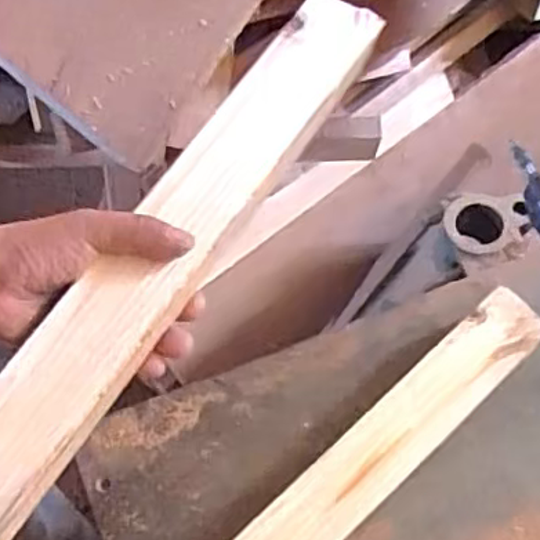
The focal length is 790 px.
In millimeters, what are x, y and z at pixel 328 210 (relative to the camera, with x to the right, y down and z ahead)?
(79, -80, 1120)

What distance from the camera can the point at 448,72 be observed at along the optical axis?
1117 mm

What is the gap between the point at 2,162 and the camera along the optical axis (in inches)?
37.54

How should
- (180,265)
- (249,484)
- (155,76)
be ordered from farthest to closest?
1. (155,76)
2. (249,484)
3. (180,265)

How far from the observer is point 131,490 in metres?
0.61

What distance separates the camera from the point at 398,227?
1073 mm

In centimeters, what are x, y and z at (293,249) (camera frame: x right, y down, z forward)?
(3.1, -2.7, 111.7)

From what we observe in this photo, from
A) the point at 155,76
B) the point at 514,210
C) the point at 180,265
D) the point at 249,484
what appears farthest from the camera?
the point at 514,210

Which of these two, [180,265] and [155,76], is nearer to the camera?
[180,265]

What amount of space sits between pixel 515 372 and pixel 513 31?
819mm

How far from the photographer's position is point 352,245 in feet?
3.59

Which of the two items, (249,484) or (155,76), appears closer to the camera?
(249,484)

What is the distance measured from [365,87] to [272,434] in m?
0.55

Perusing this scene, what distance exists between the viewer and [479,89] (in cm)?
113.4

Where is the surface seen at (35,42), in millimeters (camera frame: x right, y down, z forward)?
(-201, -192, 679)

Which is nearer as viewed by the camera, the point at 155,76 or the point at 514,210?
the point at 155,76

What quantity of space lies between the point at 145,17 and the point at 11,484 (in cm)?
44.7

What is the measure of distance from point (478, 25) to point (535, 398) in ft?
2.01

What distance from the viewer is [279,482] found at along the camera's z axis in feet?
2.02

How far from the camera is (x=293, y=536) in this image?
562 millimetres

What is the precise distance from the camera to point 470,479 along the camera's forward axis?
61.5 cm

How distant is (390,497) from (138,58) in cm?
42.8

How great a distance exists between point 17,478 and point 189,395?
0.795 feet
